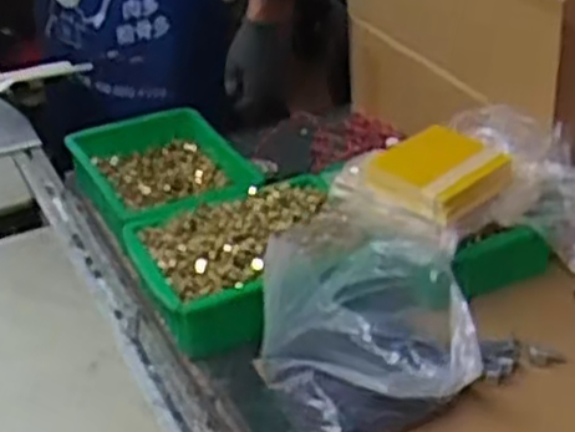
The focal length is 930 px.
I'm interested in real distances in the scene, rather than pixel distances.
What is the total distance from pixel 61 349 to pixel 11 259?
0.632ft

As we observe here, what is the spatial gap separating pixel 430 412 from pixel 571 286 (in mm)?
261

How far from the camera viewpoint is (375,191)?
1.005 metres

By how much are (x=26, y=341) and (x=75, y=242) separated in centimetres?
19.1

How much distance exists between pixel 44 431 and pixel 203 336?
173 mm

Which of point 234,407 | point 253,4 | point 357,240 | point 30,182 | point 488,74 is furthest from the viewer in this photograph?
point 253,4

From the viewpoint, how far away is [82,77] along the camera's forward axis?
5.347ft

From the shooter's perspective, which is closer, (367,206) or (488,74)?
(367,206)

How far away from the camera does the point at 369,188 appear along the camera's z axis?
101.0 cm

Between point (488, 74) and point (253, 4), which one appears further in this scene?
point (253, 4)

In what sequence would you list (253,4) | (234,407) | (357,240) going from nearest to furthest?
1. (234,407)
2. (357,240)
3. (253,4)

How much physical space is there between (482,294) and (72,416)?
1.432 ft

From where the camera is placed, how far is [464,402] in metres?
0.855

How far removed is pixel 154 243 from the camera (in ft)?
3.312

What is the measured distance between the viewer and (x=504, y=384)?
0.887m

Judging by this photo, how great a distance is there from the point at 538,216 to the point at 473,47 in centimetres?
24.5

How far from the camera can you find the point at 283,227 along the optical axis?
3.302 ft

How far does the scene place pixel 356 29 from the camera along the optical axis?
4.473ft

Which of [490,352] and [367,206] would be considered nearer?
[490,352]

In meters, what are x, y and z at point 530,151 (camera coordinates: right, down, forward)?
(0.267, -0.071, 1.005)

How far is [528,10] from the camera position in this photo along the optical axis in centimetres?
100.6

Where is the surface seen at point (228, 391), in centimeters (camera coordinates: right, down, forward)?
(-5.7, 17.0, 90.4)

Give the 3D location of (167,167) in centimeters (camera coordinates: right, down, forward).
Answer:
(-16.2, -6.6, 126.4)
